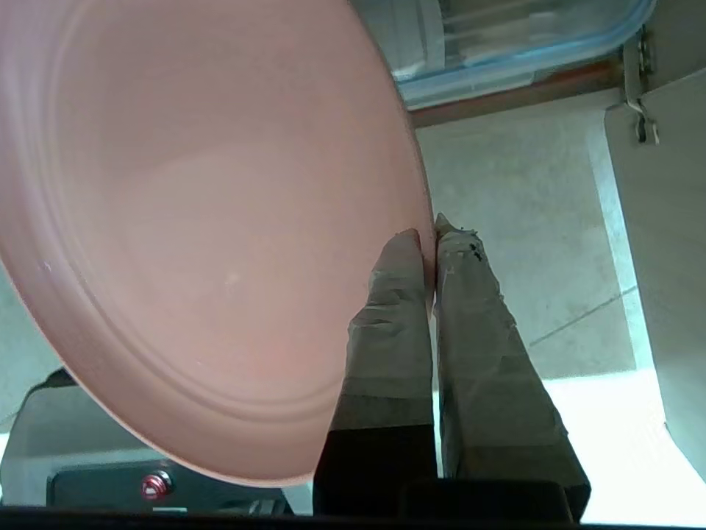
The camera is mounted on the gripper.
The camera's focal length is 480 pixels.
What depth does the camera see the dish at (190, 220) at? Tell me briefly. From the lens, the dish at (190, 220) is about 7.9 in away.
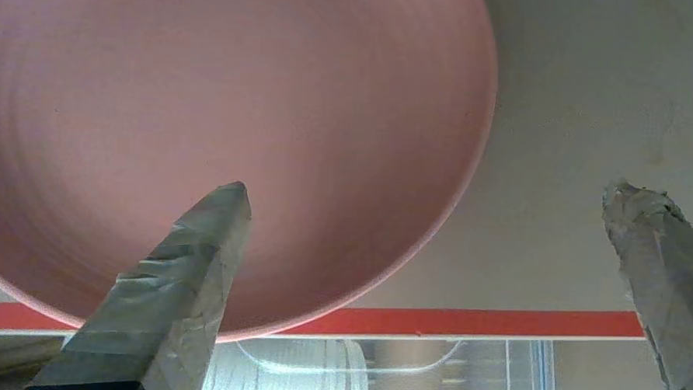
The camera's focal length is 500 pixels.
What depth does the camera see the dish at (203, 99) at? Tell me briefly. From the lens, the dish at (203, 99) is about 8.4 in away.
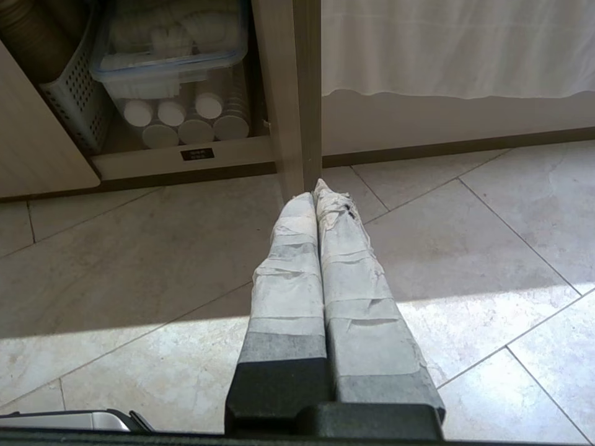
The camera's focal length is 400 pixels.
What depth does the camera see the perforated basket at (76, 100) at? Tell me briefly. From the lens, the perforated basket at (76, 100) is about 32.3 in away.
